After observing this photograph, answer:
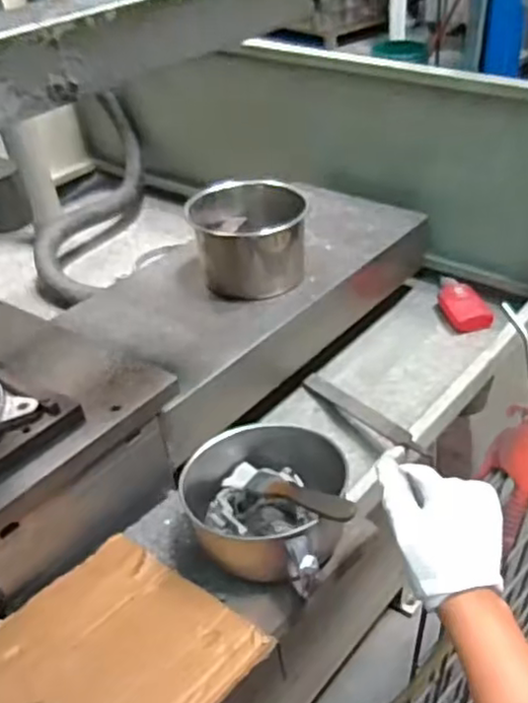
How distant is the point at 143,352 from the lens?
0.801 m

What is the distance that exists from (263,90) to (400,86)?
282mm

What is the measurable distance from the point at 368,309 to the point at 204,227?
0.259m

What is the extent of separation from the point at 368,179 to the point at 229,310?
42.3 centimetres

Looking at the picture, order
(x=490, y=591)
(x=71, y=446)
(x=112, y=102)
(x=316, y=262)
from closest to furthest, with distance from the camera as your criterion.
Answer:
(x=490, y=591), (x=71, y=446), (x=316, y=262), (x=112, y=102)

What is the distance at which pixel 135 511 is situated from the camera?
68.2cm

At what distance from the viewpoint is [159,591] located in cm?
56.6

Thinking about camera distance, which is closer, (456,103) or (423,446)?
(423,446)

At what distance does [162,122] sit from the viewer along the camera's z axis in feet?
4.711

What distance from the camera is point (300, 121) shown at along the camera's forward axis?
1.241 m

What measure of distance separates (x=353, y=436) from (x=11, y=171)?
561mm

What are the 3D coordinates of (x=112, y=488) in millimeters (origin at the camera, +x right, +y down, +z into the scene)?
(-150, 140, 651)

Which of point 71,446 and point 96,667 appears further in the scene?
point 71,446

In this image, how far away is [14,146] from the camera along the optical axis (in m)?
1.276

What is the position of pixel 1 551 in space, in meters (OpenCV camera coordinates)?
(-0.227, 0.176, 0.563)

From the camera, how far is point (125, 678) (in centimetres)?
49.0

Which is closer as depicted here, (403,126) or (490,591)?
(490,591)

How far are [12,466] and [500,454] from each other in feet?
1.393

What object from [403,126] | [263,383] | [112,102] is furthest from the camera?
[112,102]

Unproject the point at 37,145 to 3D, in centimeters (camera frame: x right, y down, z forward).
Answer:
(-39.1, -33.3, 132.7)

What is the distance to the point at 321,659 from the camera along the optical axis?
1.089 metres

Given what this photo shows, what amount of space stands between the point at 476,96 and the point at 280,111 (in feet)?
1.247

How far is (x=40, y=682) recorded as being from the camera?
19.49 inches
